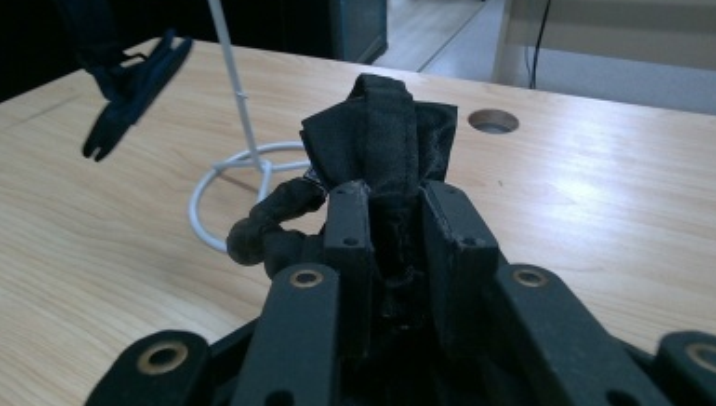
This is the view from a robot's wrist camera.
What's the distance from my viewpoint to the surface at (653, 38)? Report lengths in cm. 120.9
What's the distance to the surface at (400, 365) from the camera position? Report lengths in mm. 89
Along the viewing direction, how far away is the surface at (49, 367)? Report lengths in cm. 22.5
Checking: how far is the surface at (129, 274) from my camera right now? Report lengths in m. 0.272
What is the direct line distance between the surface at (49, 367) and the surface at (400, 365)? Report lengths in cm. 23.3
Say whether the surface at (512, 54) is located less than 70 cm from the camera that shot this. no
